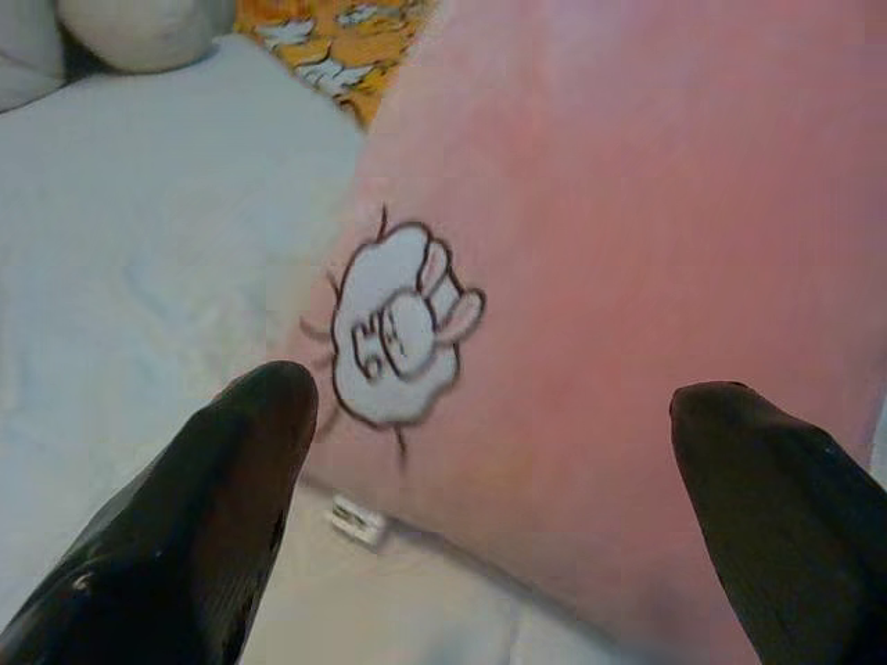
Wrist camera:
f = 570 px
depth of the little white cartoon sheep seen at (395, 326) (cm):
22
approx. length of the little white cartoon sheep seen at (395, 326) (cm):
8
